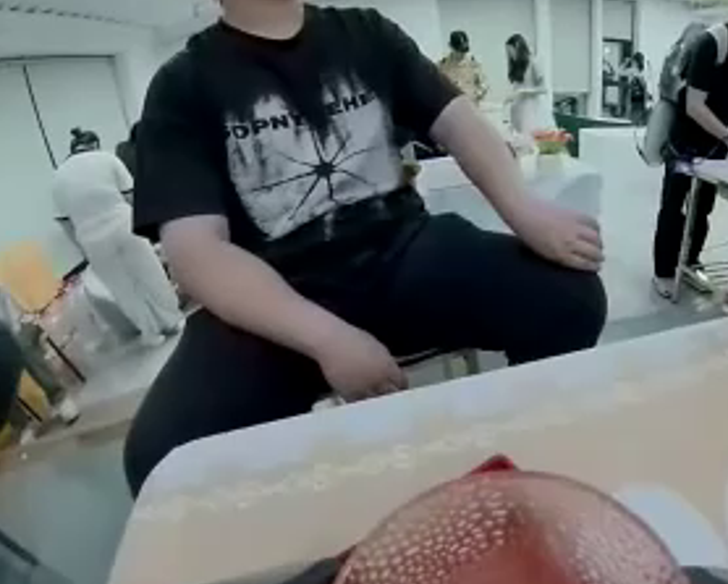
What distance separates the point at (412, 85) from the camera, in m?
0.609m
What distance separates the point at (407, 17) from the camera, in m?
4.386m
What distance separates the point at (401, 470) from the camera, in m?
0.215m
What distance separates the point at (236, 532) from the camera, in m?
0.210m
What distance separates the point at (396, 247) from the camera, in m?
0.647m
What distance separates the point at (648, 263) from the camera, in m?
1.937m
